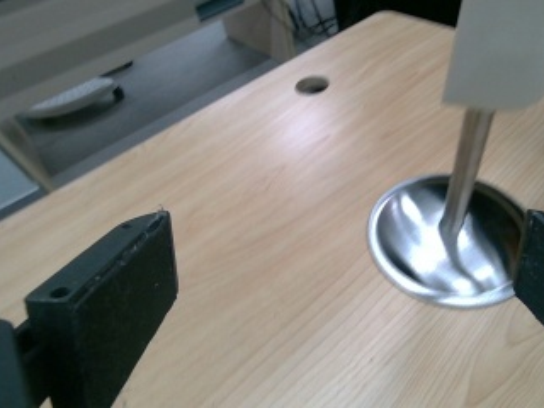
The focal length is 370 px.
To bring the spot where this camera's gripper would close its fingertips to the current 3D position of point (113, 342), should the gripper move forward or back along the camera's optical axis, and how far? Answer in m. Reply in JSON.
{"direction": "back", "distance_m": 0.042}

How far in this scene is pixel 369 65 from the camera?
0.532 meters

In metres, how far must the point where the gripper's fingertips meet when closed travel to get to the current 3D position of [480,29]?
0.140

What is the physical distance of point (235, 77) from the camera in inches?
70.78

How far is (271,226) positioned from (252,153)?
0.385 ft

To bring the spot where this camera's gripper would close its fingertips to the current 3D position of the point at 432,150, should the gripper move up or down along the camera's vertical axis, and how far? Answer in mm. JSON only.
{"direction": "up", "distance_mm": 67}

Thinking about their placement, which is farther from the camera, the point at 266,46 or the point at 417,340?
the point at 266,46

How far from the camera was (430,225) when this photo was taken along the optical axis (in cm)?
33.3

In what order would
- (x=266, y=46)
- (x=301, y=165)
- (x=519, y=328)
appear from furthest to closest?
(x=266, y=46) > (x=301, y=165) > (x=519, y=328)

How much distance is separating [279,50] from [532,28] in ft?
5.837

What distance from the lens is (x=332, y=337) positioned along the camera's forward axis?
28.9 cm

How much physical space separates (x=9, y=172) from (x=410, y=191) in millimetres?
1378

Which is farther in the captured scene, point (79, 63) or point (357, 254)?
point (79, 63)

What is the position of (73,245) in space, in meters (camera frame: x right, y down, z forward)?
(-0.212, 0.045, 0.416)

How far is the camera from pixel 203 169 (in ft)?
1.496

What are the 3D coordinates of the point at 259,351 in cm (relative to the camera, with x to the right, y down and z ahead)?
(-1.0, 11.7, 29.6)

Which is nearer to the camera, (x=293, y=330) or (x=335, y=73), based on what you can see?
(x=293, y=330)

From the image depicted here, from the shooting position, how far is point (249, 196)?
0.411m

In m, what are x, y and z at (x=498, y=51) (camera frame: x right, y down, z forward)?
(0.115, -0.077, 0.176)

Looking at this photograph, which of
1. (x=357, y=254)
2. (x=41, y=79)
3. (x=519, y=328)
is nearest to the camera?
(x=519, y=328)

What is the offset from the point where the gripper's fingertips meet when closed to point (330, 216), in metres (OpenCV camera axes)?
(0.040, 0.005, 0.257)

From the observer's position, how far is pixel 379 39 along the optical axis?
0.575m

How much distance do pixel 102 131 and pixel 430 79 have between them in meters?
1.557

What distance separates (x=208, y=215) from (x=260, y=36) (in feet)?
5.551

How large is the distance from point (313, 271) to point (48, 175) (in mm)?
1552

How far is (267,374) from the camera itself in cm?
28.2

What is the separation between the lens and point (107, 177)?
48.0cm
